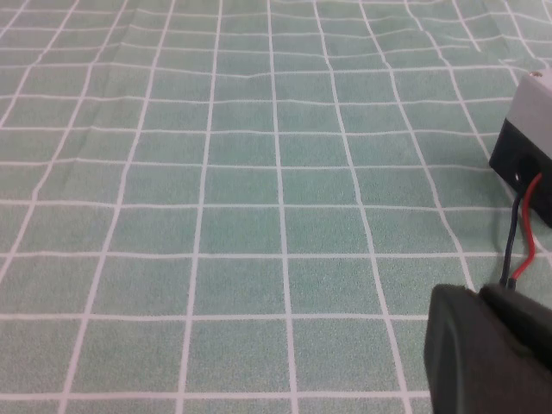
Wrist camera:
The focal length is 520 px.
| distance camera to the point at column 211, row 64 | 44.0 centimeters |
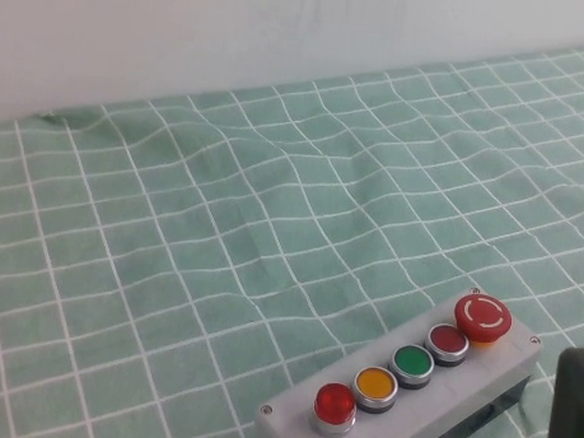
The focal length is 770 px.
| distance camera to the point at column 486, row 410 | 52.7 centimeters |
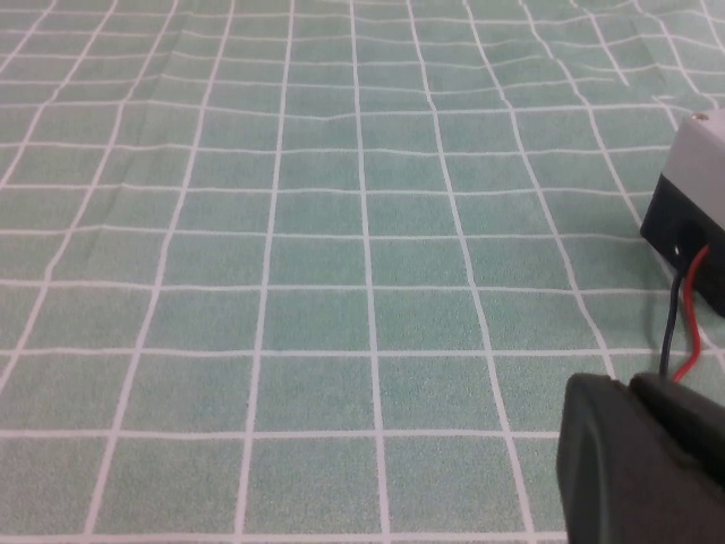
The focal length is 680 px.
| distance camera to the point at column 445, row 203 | 36.7 centimeters |
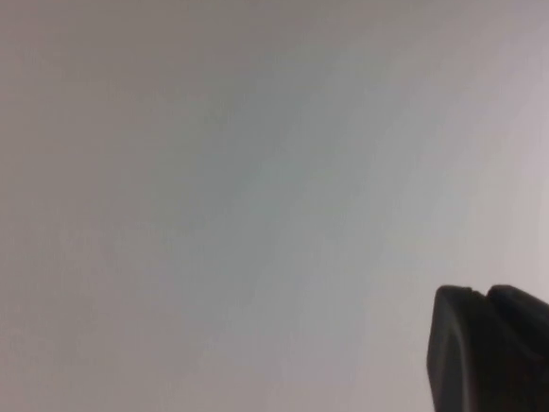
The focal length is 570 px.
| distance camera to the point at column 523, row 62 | 51.1 centimeters |
